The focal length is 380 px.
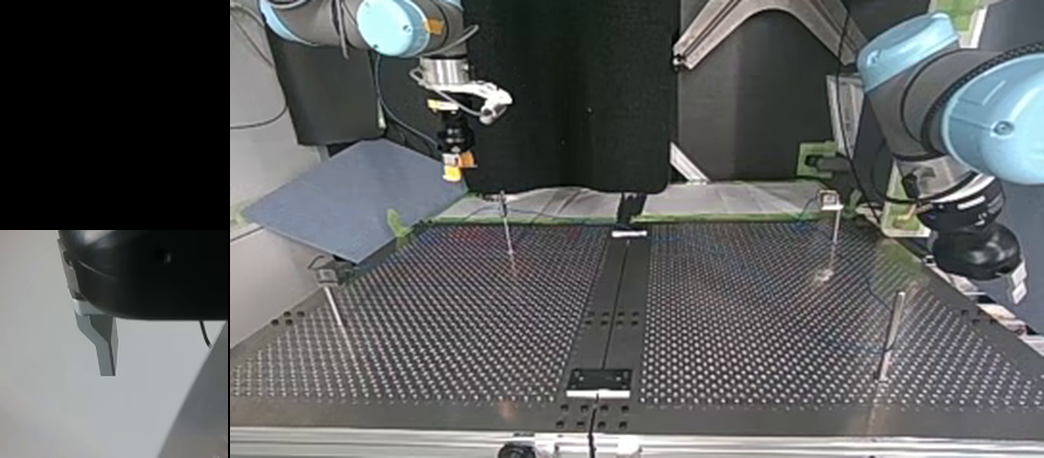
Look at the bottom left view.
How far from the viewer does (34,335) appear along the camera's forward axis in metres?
1.153

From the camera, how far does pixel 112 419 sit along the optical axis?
1046mm

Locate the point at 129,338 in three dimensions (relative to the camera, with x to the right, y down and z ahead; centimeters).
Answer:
(4.3, -1.4, 108.2)

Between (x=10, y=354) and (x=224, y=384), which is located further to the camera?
(x=10, y=354)

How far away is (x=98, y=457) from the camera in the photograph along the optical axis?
1035 millimetres

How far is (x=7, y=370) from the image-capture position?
3.786ft

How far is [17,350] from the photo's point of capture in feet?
3.799

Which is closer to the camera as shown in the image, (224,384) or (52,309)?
(224,384)

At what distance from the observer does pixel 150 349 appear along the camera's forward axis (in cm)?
106.1

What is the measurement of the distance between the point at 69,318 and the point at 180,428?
2.717 feet

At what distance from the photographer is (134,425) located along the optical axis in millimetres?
1029

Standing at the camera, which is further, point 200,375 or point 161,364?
point 161,364

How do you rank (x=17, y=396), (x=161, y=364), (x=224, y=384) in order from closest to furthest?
1. (x=224, y=384)
2. (x=161, y=364)
3. (x=17, y=396)

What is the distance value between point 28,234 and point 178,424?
1034mm

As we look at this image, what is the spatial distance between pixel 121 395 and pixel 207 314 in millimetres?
976

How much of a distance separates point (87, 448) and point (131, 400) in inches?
6.90

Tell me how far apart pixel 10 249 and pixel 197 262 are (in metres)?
1.237

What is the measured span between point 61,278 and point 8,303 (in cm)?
17.9

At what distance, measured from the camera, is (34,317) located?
116.4 centimetres

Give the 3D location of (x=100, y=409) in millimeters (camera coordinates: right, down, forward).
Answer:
(-38, 181, 1061)

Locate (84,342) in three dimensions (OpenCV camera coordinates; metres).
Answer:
(-0.082, -0.003, 1.109)

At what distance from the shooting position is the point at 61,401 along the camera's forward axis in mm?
1093

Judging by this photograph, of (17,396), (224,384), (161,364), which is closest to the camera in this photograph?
(224,384)
